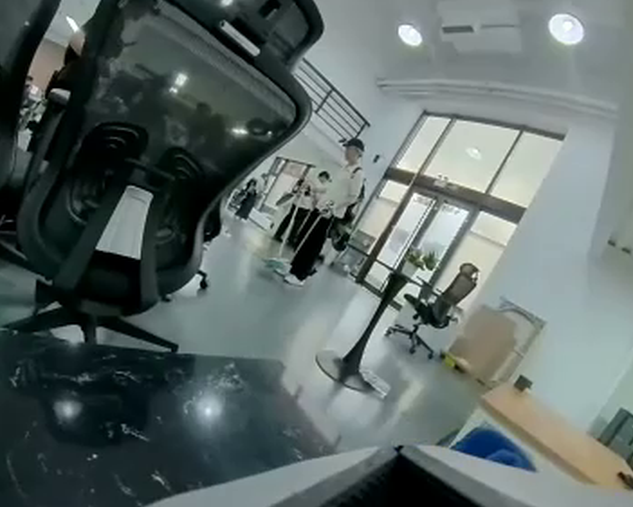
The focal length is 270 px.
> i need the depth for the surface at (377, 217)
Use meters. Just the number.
5.607
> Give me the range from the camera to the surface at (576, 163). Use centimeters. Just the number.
304.6
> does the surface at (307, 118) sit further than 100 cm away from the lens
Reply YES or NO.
NO
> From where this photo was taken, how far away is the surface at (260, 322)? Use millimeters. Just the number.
1781
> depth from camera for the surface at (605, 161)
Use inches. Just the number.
106.9
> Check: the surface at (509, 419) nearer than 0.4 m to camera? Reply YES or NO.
NO
